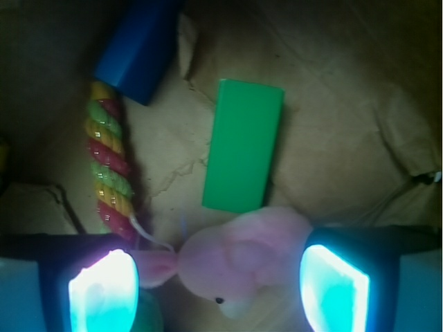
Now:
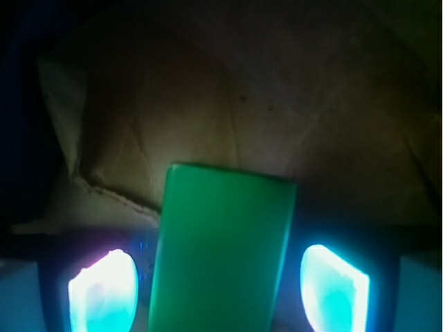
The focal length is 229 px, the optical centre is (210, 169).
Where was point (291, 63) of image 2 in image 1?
[309, 40]
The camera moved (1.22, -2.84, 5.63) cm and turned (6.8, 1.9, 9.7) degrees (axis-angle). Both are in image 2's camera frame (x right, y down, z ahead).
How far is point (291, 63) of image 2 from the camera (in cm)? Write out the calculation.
Same point in image 1: (309, 40)
Lens distortion: too large to triangulate
Depth by eye: about 7.5 cm
